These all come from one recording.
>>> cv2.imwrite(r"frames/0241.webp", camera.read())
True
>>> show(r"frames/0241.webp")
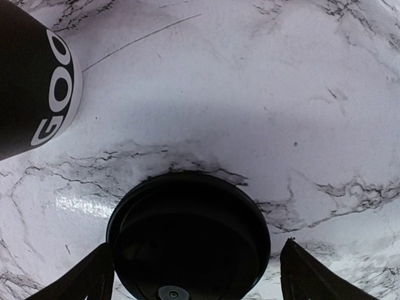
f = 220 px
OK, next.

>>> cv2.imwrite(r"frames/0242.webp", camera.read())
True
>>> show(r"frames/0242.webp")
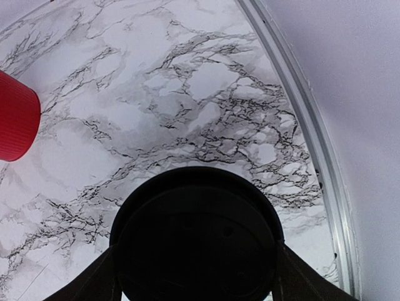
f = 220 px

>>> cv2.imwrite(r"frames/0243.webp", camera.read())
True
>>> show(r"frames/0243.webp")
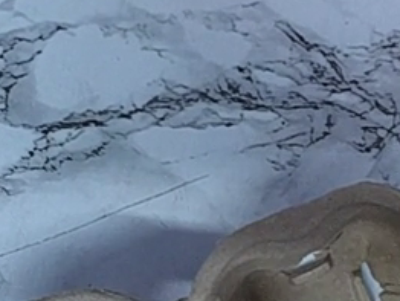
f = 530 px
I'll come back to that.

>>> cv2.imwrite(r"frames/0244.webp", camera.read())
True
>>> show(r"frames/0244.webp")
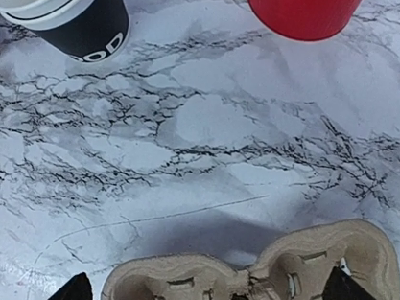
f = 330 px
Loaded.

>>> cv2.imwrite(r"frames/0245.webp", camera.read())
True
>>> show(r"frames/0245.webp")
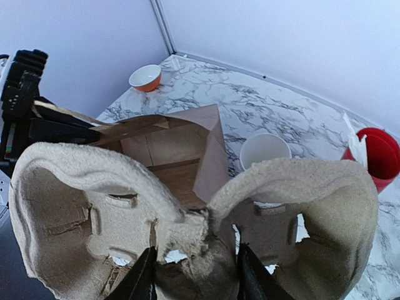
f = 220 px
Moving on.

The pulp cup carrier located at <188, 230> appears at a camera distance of 7 centimeters.
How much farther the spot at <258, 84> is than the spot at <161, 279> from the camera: 55 centimeters.
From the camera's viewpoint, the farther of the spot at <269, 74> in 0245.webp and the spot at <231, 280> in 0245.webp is the spot at <269, 74> in 0245.webp.
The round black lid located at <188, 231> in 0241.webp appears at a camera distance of 8 centimeters.
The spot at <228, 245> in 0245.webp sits 8 centimeters from the camera.
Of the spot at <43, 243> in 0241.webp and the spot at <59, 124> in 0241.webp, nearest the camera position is the spot at <59, 124> in 0241.webp.
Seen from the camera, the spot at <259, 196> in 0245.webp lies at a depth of 8 centimeters.
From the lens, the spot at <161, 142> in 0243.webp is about 24 centimeters away.
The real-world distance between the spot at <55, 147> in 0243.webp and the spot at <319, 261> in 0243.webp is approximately 13 centimeters.
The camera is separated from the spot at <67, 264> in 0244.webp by 26 centimeters.
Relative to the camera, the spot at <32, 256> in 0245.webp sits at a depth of 9 centimeters.
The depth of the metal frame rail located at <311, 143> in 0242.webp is 22 centimeters.
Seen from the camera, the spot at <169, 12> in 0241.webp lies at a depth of 9 centimeters.
